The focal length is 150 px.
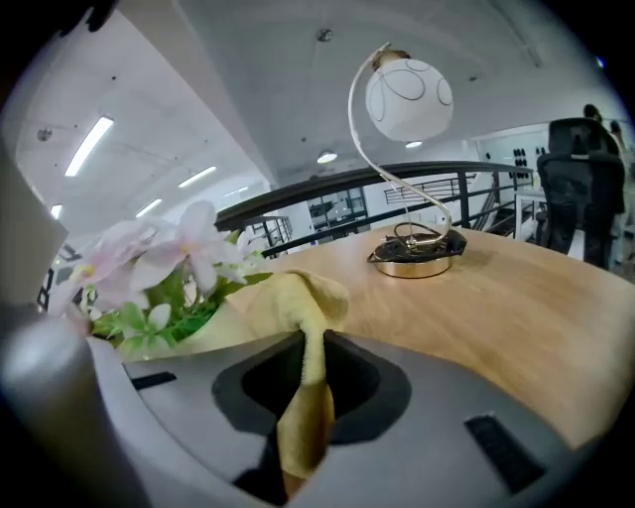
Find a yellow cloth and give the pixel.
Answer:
(297, 308)

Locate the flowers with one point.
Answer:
(160, 261)

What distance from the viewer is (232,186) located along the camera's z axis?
431.6 centimetres

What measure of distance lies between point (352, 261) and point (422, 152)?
262.89 inches

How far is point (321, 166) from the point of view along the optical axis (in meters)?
6.003

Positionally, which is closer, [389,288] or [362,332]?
[362,332]

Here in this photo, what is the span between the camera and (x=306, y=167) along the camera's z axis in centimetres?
592.6

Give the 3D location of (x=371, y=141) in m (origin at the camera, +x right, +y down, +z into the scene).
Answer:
(2.206, -4.682, 5.011)

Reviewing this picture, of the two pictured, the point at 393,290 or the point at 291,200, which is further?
the point at 291,200

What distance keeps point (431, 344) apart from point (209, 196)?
596.3cm

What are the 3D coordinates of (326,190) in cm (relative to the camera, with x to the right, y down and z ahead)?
(4.2, -28.3, 61.3)

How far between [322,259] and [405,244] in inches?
8.93

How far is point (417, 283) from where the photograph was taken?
20.1 cm

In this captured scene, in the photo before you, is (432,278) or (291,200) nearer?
(432,278)

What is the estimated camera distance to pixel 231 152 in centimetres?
355.8

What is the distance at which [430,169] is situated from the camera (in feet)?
2.095

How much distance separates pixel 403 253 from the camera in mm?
239

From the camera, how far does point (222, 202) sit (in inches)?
172.89

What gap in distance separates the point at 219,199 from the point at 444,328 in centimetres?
577.3
